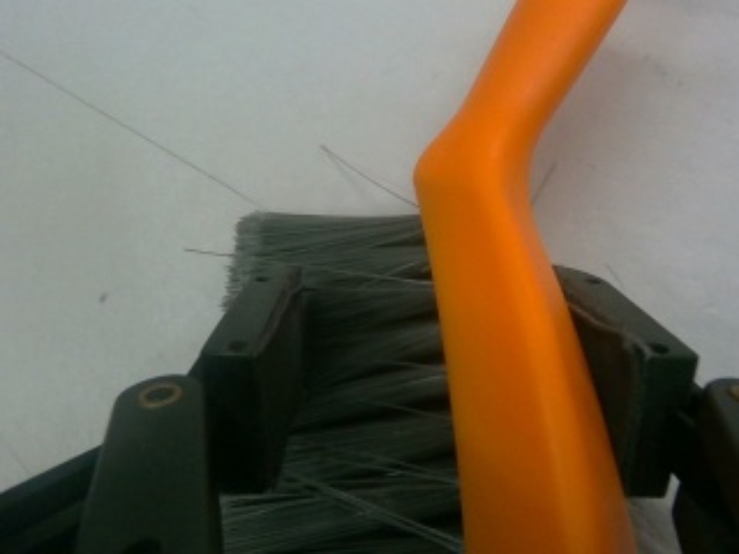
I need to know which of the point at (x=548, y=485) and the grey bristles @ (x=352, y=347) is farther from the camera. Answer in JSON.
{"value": "grey bristles @ (x=352, y=347)"}
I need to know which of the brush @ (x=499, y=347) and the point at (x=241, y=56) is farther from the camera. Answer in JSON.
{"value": "point at (x=241, y=56)"}
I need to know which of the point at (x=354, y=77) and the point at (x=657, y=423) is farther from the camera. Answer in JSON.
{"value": "point at (x=354, y=77)"}
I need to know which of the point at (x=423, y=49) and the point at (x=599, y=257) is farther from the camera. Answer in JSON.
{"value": "point at (x=423, y=49)"}
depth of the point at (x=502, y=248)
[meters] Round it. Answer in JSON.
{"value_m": 0.08}
